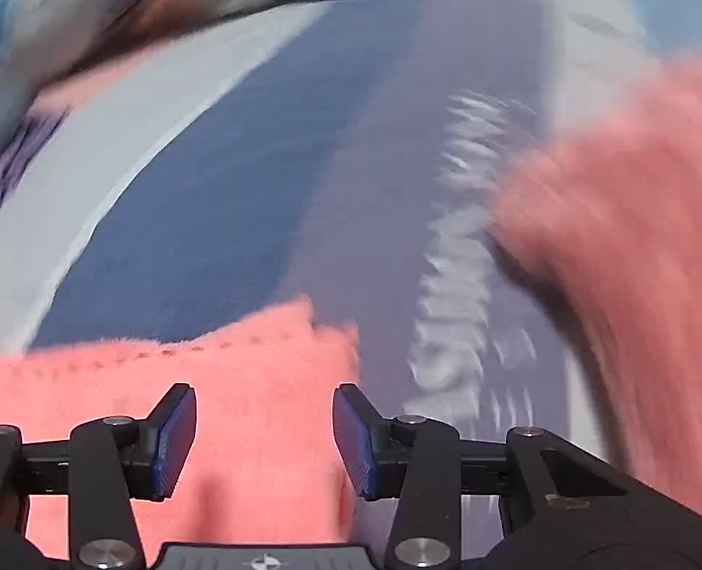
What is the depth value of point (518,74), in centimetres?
43.4 centimetres
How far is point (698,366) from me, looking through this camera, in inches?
6.7 inches
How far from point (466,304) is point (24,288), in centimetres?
28.3 centimetres
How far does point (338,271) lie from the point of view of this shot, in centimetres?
29.3 centimetres
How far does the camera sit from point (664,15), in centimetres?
52.5 centimetres
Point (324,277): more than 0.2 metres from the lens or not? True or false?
True
